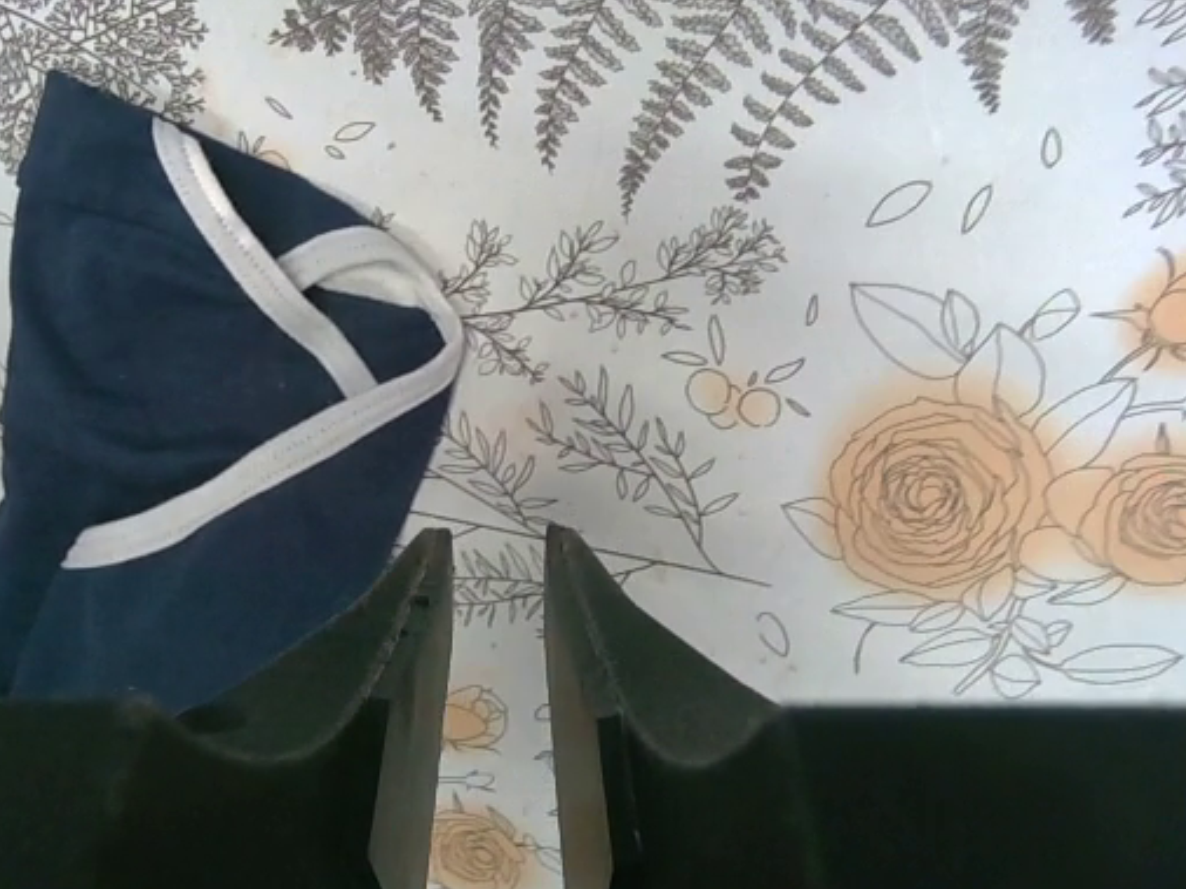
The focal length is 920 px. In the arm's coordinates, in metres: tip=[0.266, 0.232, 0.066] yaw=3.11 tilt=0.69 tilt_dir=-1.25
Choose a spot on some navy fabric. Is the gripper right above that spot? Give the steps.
Navy fabric: pixel (153, 374)
Spot straight below the gripper: (567, 467)
Gap right in the image ≈ -0.094 m
Gap up in the image ≈ 0.017 m
Image right, in the arm's axes = (cos(yaw), sin(yaw)) = (cos(3.11), sin(3.11)) = (-1.000, 0.032)
Image up, in the arm's axes = (-sin(yaw), cos(yaw)) = (-0.032, -1.000)
Move = gap right × image right + gap up × image up = -0.094 × (-1.000, 0.032) + 0.017 × (-0.032, -1.000) = (0.093, -0.020) m
Goal = tip + move = (0.266, 0.232) + (0.093, -0.020) = (0.359, 0.212) m
Length of the move = √(0.093² + (-0.020)²) = 0.095 m
Lined up (within 0.02 m)? 0.095 ≥ 0.02, so no
